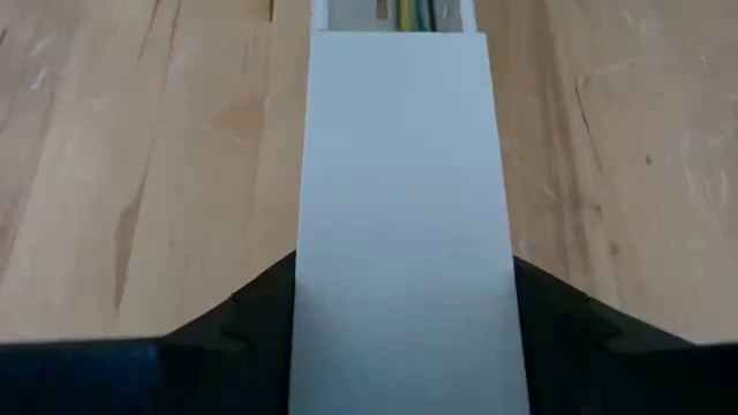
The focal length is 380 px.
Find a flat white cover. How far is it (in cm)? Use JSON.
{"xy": [404, 208], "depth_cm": 8.4}
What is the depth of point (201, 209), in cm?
13.5
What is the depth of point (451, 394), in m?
0.073
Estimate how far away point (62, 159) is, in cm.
14.2
